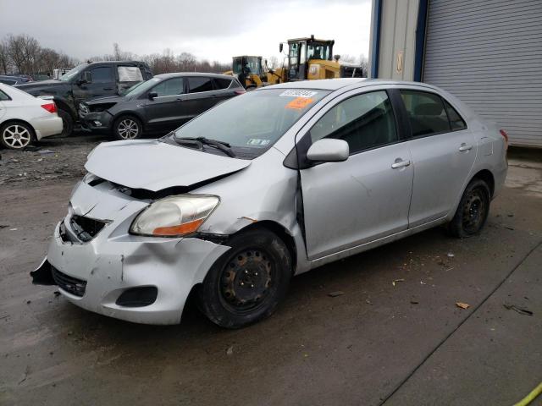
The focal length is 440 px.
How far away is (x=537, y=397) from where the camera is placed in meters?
2.36

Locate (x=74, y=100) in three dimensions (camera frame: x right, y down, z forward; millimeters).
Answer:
(-5141, -2698, 11641)

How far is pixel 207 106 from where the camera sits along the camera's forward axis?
11.0 meters

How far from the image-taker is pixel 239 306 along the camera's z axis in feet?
9.69

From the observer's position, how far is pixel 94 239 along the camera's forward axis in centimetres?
264

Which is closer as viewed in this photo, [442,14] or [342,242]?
[342,242]

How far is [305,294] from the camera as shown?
3520 millimetres

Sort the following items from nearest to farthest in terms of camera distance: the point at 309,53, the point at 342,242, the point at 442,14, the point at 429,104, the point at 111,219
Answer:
the point at 111,219 < the point at 342,242 < the point at 429,104 < the point at 442,14 < the point at 309,53

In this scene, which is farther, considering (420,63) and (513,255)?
(420,63)

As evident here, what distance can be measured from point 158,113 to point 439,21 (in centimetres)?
708

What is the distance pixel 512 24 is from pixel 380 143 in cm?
801

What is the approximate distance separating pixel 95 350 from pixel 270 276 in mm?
1202

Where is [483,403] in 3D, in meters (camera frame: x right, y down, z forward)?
(1.11, 1.05, 2.31)

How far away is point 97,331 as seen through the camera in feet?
9.73

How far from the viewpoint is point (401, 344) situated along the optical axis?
2830 mm

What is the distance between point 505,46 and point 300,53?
36.9 feet

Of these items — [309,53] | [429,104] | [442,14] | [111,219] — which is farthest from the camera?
[309,53]

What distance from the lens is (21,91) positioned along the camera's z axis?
373 inches

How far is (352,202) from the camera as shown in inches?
132

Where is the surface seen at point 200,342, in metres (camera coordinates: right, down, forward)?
(-0.46, 0.90, 2.87)

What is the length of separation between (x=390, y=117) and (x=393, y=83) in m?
0.39

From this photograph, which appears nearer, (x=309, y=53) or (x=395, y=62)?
(x=395, y=62)

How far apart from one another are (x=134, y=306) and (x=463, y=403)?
188cm
